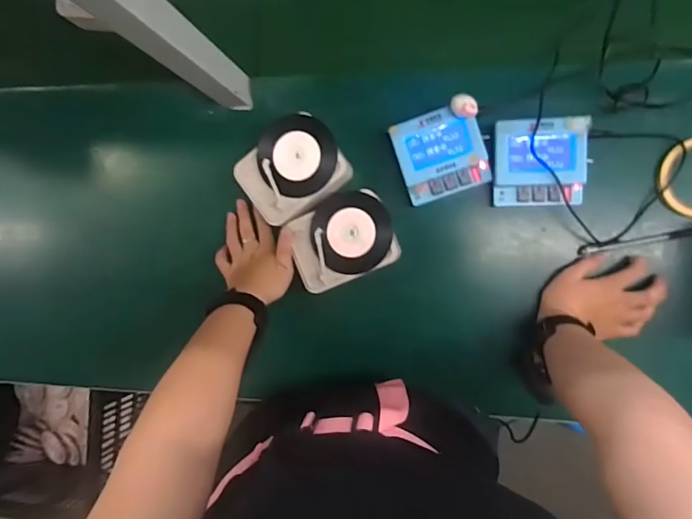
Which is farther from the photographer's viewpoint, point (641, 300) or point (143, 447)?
point (641, 300)

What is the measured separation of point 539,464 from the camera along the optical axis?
54.2 centimetres

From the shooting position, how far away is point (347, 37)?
25.05 inches

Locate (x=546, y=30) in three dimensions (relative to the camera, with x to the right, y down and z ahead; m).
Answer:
(0.247, -0.282, 0.546)

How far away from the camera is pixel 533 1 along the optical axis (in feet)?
1.779

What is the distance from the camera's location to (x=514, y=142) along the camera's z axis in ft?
1.705

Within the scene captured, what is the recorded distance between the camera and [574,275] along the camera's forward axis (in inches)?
20.84

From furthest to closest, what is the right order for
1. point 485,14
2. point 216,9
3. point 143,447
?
point 216,9 > point 485,14 > point 143,447

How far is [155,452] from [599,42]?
1.914 ft

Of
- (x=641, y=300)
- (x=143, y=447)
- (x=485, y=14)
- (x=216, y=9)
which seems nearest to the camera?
(x=143, y=447)

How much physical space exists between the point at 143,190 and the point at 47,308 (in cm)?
23.5

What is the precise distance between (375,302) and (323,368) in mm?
122

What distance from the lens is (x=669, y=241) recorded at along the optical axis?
523mm

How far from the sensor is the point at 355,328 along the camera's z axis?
0.670 meters

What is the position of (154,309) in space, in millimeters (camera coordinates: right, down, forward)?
(-352, 93, 863)

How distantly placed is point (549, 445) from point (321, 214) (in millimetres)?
394

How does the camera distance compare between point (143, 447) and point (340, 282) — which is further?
point (340, 282)

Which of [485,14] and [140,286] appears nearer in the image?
[485,14]

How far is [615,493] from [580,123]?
0.382 metres

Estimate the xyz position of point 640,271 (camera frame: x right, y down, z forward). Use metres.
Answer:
(0.340, 0.014, 0.506)

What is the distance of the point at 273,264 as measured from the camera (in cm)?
57.9

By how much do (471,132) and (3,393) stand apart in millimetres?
1491

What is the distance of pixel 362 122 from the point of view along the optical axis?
673mm
